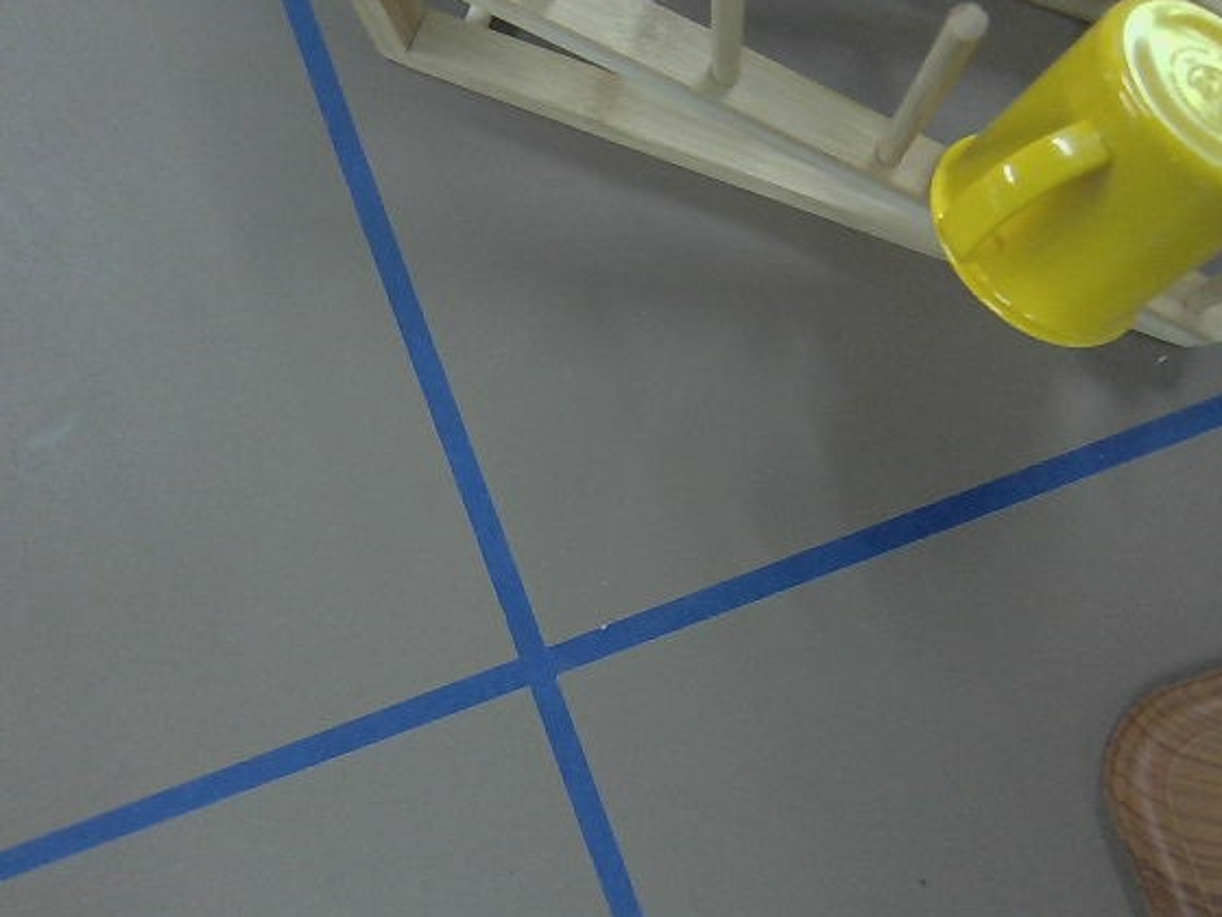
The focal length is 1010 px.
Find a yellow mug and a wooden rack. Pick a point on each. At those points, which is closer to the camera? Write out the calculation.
Yellow mug: at (1107, 182), depth ~ 25.2 cm
Wooden rack: at (616, 18), depth ~ 29.9 cm
Depths: 25.2 < 29.9
Closer: yellow mug
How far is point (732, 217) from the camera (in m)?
0.366
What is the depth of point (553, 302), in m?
0.368
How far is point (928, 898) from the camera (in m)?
0.337
